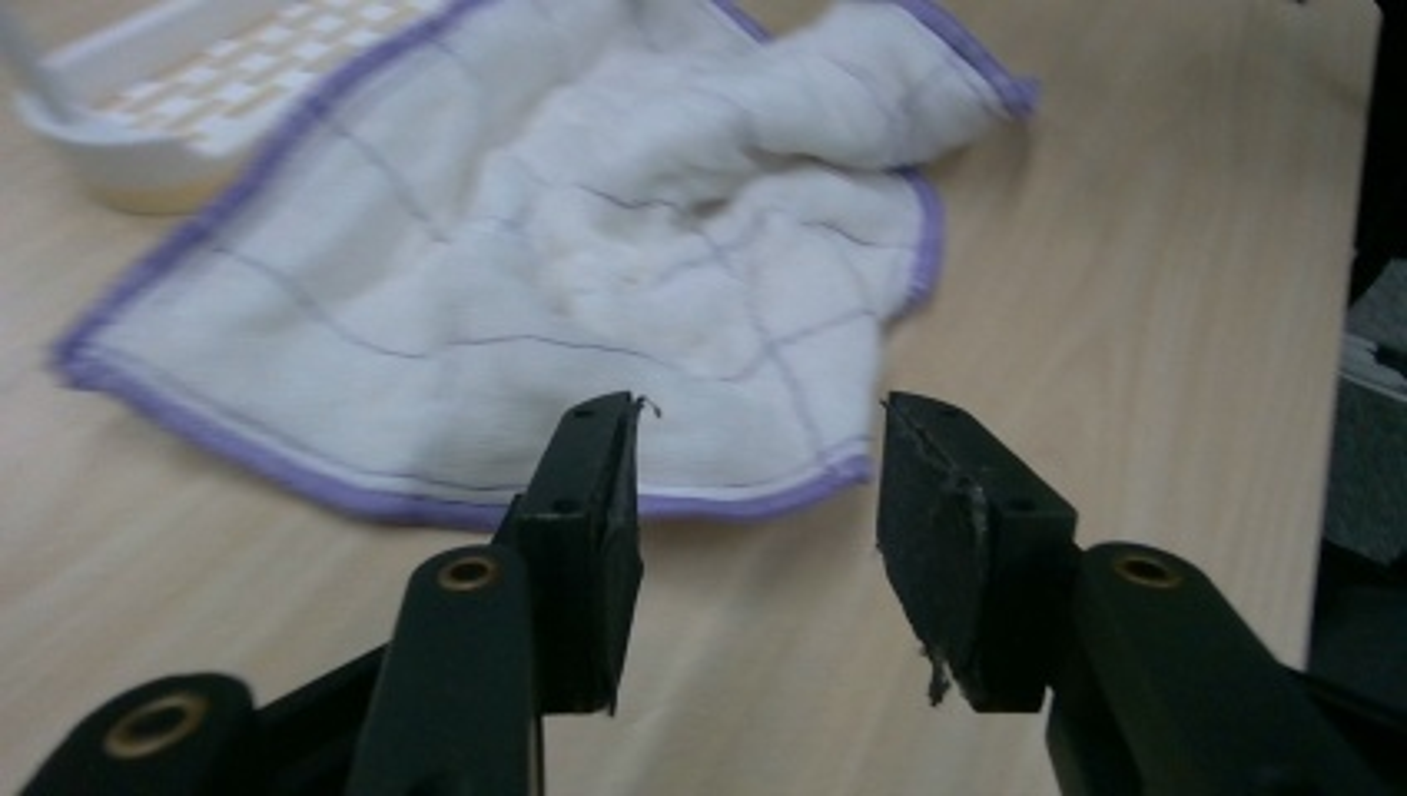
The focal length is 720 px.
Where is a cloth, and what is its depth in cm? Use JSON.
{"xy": [582, 203], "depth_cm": 22.8}
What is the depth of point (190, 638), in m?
0.147
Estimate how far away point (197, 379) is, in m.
0.180
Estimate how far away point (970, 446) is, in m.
0.085
